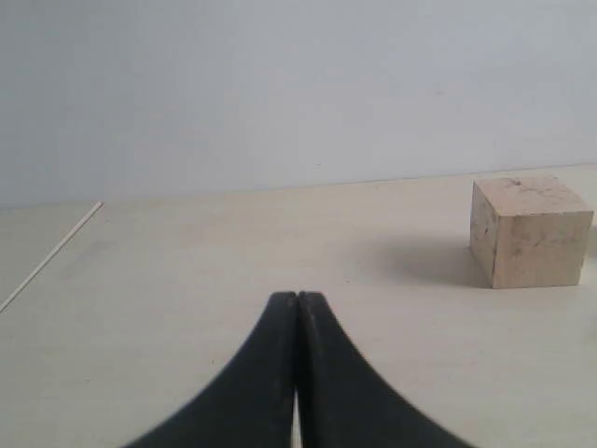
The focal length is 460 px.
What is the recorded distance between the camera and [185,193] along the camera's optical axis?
0.72m

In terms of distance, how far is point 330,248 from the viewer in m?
0.53

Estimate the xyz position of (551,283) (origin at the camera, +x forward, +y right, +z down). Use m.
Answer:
(0.419, 0.231, 0.072)

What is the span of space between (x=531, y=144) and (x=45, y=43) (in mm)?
682

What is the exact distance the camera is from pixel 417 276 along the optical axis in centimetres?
45.8

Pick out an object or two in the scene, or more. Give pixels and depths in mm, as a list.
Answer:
- largest cube (530, 233): 397 mm

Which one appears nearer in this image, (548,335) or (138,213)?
(548,335)

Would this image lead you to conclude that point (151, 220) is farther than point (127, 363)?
Yes

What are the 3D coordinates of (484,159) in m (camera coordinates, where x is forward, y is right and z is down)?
(0.667, 0.271, -0.064)

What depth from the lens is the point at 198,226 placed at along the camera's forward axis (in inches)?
24.49

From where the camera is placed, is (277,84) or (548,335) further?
(277,84)

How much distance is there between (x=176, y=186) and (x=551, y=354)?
54.0cm

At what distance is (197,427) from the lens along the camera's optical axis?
62 millimetres

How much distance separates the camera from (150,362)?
403 mm

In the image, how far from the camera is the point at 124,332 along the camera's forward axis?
17.41 inches

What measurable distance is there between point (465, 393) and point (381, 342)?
3.00 inches

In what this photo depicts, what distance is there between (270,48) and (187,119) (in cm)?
15.9

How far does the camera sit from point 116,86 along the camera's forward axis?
2.121ft
